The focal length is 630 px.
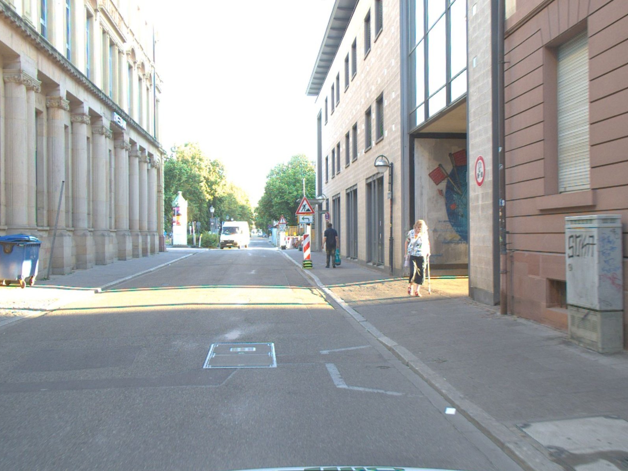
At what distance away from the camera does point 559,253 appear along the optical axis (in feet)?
30.2

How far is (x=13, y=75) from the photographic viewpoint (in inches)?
731

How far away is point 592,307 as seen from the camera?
25.0 ft

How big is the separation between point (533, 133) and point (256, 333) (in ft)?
17.4

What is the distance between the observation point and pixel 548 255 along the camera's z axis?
31.0ft

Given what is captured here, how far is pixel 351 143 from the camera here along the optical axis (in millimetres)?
29872

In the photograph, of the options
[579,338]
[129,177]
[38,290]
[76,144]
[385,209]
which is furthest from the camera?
[129,177]

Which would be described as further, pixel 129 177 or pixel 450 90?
pixel 129 177

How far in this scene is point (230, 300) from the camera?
47.6 ft

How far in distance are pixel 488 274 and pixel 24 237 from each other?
12.4 m

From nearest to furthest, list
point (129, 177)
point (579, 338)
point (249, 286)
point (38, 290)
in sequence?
point (579, 338)
point (38, 290)
point (249, 286)
point (129, 177)

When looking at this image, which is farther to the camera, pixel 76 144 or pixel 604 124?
pixel 76 144

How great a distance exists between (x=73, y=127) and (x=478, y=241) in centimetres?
1865

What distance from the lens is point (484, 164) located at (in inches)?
484

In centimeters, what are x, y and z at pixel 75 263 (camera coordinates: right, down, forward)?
(-936, 103, 2493)

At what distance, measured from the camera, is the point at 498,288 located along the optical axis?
462 inches

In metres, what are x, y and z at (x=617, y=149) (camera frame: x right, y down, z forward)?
(3.69, -1.00, 7.67)

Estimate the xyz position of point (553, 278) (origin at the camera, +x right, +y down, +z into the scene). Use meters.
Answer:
(3.56, 0.62, 9.38)

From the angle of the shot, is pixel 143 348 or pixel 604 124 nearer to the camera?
pixel 604 124

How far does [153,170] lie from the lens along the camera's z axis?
42.2m

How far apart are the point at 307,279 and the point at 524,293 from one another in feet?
39.8

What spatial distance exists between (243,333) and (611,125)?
590cm

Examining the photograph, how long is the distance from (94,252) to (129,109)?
430 inches
